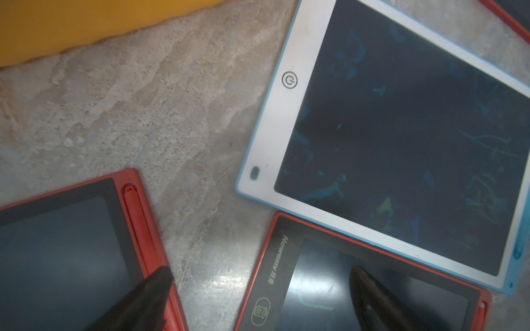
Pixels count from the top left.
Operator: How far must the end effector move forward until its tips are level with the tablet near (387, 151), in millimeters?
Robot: 82mm
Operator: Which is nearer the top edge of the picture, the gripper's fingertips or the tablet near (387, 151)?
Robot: the tablet near (387, 151)
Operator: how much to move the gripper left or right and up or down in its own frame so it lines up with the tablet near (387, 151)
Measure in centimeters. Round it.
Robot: 10cm right, then 3cm up
